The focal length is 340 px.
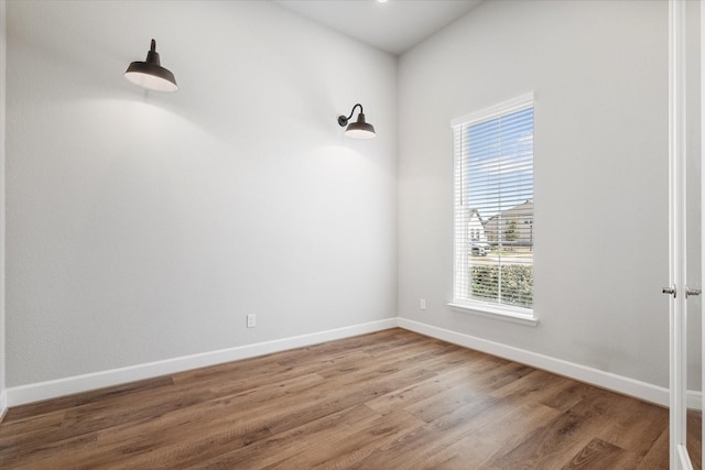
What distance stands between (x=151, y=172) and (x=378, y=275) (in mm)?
2488

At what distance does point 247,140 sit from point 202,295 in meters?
1.40

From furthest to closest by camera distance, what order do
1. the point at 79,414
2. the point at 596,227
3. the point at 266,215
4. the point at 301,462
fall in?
the point at 266,215 > the point at 596,227 > the point at 79,414 > the point at 301,462

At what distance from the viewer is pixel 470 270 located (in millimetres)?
3398

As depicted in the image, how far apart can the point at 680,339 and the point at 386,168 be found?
304 cm

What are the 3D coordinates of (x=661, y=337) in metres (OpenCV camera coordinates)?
(1.96, 0.65, 2.14)

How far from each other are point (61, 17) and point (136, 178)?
1.14m

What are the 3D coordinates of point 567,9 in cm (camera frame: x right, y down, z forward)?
(166, -174, 259)

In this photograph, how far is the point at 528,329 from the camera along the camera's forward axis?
2.82 m

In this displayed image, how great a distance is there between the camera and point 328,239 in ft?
11.6

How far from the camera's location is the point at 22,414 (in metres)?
2.04

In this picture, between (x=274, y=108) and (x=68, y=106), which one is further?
(x=274, y=108)

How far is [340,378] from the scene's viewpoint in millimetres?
2586

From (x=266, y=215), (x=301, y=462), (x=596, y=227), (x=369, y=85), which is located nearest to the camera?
(x=301, y=462)

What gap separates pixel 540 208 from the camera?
275 centimetres

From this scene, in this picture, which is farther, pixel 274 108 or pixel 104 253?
pixel 274 108

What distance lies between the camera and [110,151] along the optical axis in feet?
7.97

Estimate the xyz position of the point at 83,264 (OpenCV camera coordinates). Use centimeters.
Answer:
(-187, 21, 234)

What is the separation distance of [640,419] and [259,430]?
7.20 ft

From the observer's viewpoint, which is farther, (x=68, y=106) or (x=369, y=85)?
(x=369, y=85)

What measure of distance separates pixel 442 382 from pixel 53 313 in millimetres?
2735

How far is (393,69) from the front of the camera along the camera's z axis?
13.5 feet

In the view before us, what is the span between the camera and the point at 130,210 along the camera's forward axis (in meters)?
2.50
